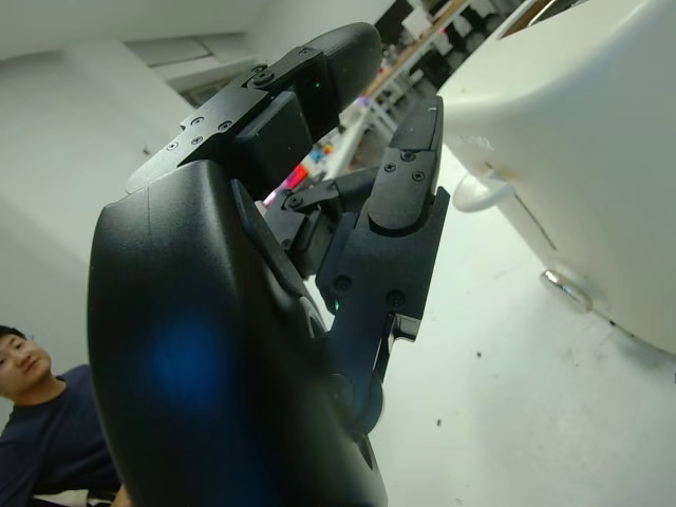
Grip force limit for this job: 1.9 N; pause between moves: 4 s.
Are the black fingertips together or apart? Slightly apart
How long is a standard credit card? A standard credit card is about 85.6 mm long.
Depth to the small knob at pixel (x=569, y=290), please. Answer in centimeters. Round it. Estimated at 17 cm.
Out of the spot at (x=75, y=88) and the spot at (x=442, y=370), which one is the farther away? The spot at (x=75, y=88) is deeper.
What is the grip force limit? The grip force limit is 1.9 N.
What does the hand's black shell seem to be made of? Smooth black plastic
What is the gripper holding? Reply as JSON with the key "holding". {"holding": null}
